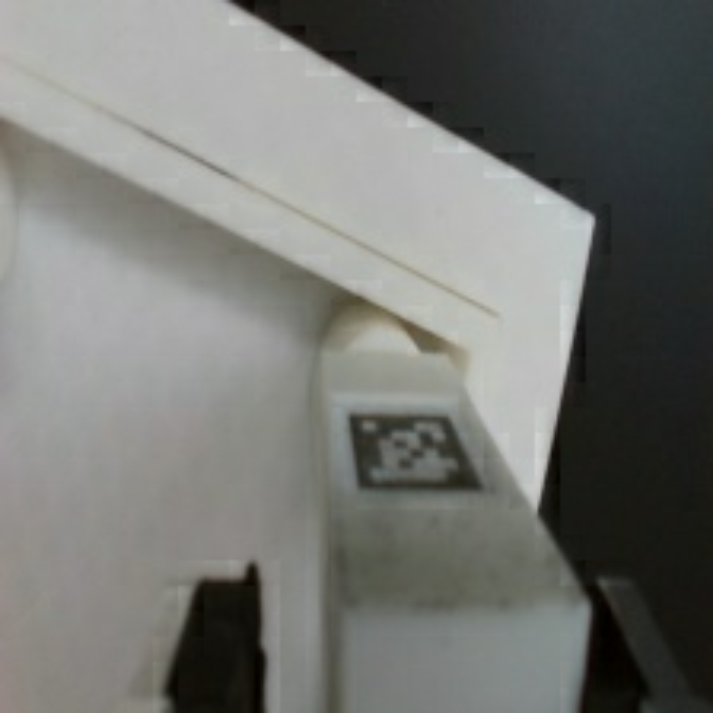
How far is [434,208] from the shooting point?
0.401ft

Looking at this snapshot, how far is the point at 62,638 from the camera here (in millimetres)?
149

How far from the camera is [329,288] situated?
14.8 centimetres

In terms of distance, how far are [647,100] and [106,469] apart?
175mm

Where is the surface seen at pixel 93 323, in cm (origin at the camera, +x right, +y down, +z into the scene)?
(-7.4, -0.4, 13.9)

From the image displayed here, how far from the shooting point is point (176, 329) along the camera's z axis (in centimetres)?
14.3

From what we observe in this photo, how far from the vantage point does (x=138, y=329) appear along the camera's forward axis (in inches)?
5.57

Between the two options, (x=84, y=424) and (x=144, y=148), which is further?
(x=84, y=424)

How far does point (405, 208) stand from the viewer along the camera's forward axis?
121 mm

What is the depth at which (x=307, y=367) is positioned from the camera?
0.150m

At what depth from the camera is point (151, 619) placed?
0.152 meters

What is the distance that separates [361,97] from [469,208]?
0.031 m

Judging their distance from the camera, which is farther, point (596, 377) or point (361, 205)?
point (596, 377)

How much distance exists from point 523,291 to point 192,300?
9.1cm

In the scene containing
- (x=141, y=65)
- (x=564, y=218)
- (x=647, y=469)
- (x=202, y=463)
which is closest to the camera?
(x=141, y=65)

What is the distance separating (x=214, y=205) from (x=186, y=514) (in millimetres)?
61

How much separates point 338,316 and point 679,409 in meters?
0.120

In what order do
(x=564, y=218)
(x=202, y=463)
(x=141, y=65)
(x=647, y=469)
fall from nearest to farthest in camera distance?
(x=141, y=65)
(x=564, y=218)
(x=202, y=463)
(x=647, y=469)

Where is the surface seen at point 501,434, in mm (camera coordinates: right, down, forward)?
(37, 12, 133)

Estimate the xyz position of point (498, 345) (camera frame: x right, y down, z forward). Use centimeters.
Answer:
(3.5, -0.1, 13.0)

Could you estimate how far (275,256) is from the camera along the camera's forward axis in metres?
0.145

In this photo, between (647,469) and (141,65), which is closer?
(141,65)

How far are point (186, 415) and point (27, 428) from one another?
0.042 metres
